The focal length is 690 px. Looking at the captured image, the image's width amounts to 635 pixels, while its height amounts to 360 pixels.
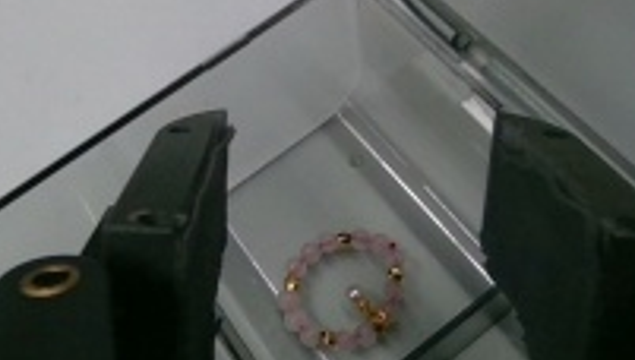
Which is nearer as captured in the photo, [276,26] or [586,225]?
[586,225]

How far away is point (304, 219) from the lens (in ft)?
0.528

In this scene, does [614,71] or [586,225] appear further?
[614,71]

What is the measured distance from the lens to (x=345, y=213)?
0.160m

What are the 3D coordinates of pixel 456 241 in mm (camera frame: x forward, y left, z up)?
(153, -30, -13)

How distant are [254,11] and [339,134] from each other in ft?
0.162

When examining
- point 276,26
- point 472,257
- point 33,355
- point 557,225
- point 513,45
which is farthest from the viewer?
point 513,45

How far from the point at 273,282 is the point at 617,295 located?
94 mm

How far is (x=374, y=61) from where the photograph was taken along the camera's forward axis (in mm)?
159

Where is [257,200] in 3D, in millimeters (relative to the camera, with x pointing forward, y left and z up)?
(165, 14, -5)

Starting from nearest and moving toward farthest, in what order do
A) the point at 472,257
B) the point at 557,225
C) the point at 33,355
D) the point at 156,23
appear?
the point at 33,355
the point at 557,225
the point at 472,257
the point at 156,23

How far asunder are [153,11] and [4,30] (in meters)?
0.048

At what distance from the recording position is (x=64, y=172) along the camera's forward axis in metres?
0.123

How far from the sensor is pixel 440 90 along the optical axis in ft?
0.483

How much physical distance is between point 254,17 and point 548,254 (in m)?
0.129

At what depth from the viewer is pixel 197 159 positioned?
3.47 inches

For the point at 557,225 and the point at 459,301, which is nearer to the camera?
the point at 557,225

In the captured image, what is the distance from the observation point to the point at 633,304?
0.236 feet

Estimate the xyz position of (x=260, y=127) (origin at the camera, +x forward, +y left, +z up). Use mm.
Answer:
(154, 13, 12)

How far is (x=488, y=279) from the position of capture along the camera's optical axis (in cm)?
14.8

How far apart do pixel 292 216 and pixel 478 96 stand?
5.6cm

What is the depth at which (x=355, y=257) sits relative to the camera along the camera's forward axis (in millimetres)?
155
